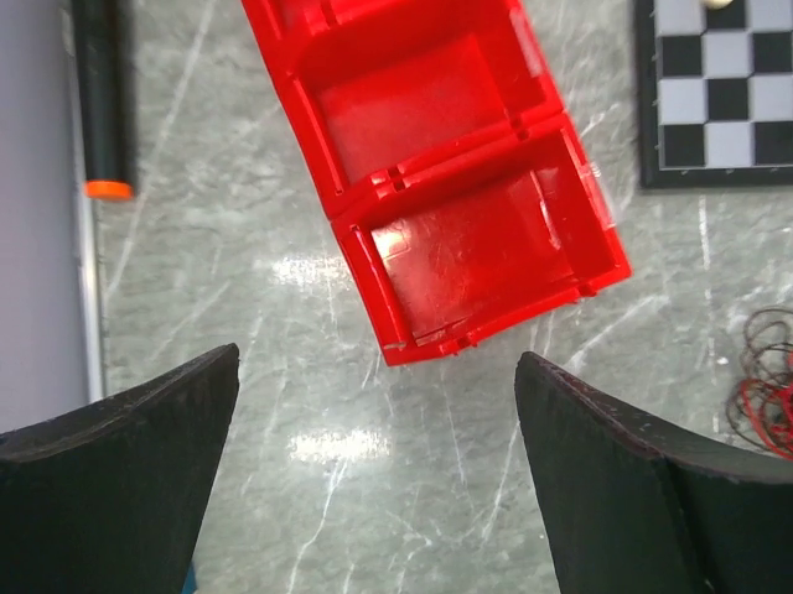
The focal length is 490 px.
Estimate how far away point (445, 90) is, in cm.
39.9
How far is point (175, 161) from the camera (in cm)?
40.3
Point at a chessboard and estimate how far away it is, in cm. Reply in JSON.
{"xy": [714, 68], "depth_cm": 37.9}
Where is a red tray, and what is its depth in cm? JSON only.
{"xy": [461, 197], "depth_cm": 39.9}
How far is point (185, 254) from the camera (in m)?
0.40
